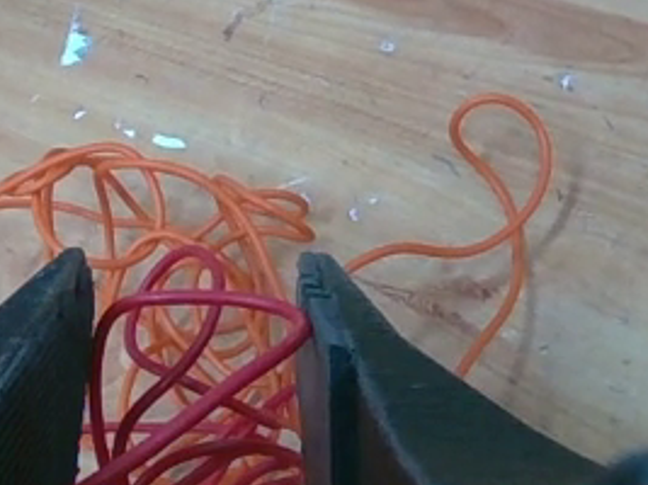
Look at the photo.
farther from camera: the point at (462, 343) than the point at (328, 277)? yes
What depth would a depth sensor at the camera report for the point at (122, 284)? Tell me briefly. Approximately 8.8in.
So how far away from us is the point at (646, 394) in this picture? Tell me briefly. Around 7.5in.
